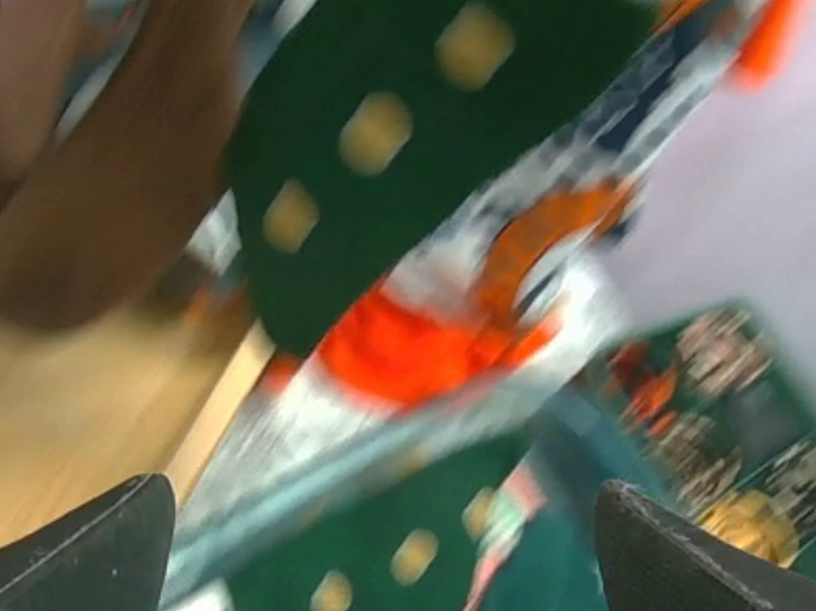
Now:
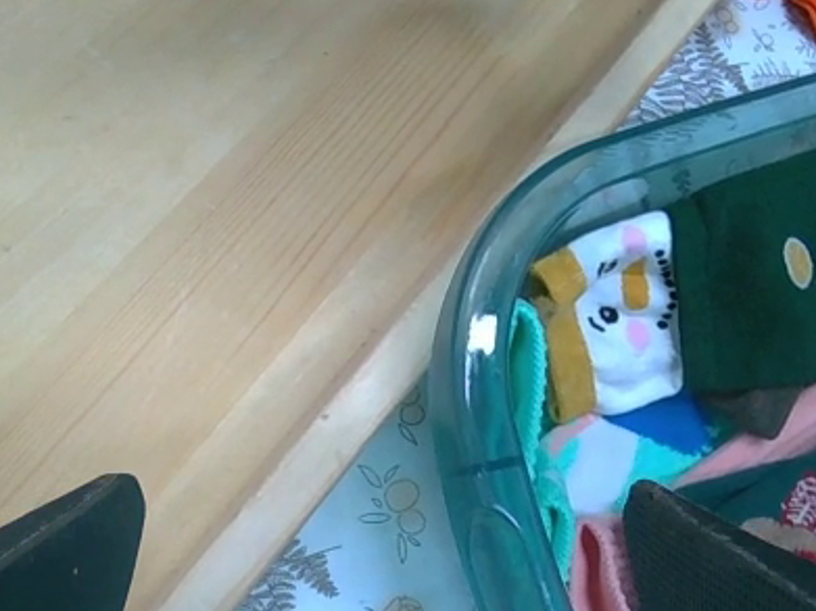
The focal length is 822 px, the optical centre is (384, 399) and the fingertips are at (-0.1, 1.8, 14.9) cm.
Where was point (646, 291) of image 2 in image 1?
out of view
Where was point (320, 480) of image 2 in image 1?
out of view
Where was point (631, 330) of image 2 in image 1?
out of view
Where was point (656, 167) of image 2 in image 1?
[200, 558]
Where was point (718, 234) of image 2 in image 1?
[267, 588]
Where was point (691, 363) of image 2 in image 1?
out of view
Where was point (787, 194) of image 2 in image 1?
[316, 543]
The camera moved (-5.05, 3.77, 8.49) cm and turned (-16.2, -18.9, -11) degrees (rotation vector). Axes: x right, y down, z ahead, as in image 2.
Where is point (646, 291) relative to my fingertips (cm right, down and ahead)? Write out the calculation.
Match in image 1: out of view, so can't triangulate
Depth by eye ≈ 28.0 cm
Right of the camera = (x - centre x) × depth / focal length = (646 - 384) × 28.0 / 822 = 8.9 cm
Down from the camera = (y - centre y) × depth / focal length = (291 - 399) × 28.0 / 822 = -3.7 cm
From the fingertips = (right, down, depth) - fingertips = (8.9, -3.7, 28.0) - (-0.1, 1.8, 14.9) = (9.0, -5.5, 13.1) cm
If I closed now, would that point be between the fingertips? no
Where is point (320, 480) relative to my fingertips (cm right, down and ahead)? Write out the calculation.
Match in image 1: out of view, so can't triangulate
Depth by eye ≈ 22.6 cm
Right of the camera = (x - centre x) × depth / focal length = (320 - 384) × 22.6 / 822 = -1.8 cm
Down from the camera = (y - centre y) × depth / focal length = (480 - 399) × 22.6 / 822 = 2.2 cm
From the fingertips = (right, down, depth) - fingertips = (-1.8, 2.2, 22.6) - (-0.1, 1.8, 14.9) = (-1.7, 0.4, 7.7) cm
If I closed now, would that point be between the fingertips? no
